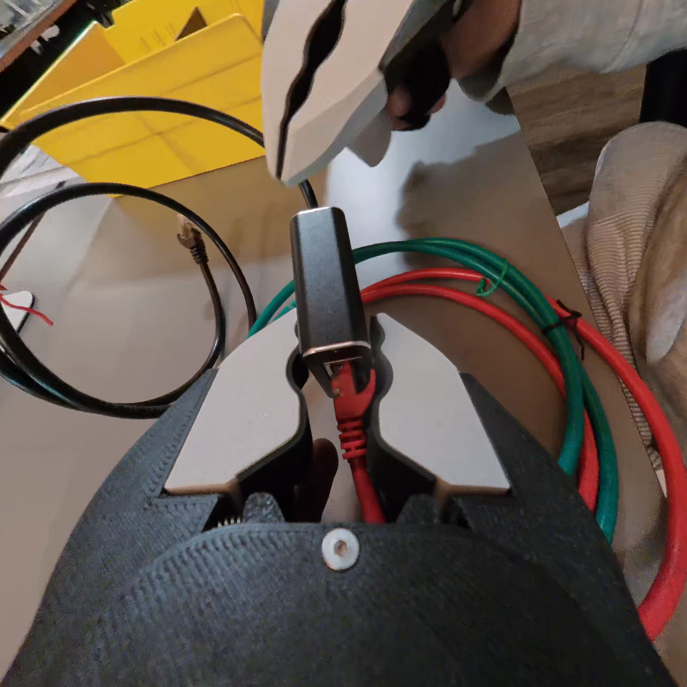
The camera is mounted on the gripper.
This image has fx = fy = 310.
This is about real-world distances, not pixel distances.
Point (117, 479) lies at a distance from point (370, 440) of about 5.5 cm.
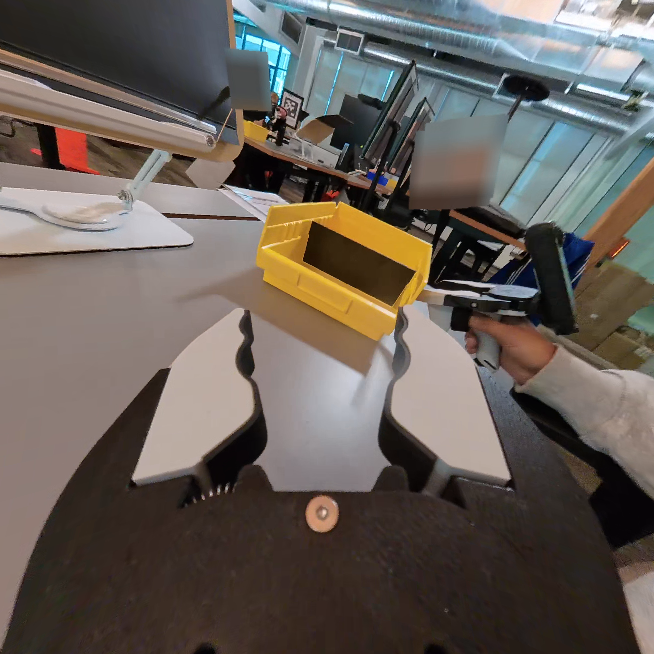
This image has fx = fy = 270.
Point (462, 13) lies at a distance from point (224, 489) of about 566.3 cm.
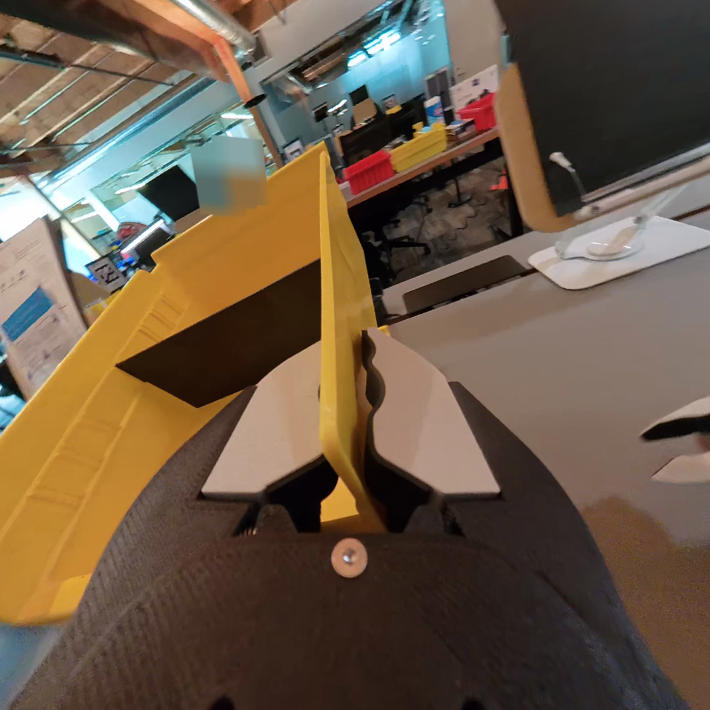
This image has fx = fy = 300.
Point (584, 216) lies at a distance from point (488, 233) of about 225.1 cm.
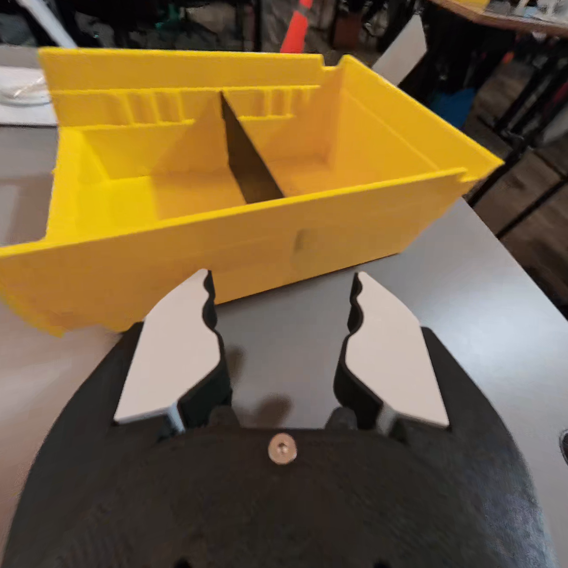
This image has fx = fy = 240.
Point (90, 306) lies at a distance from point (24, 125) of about 34.9 cm.
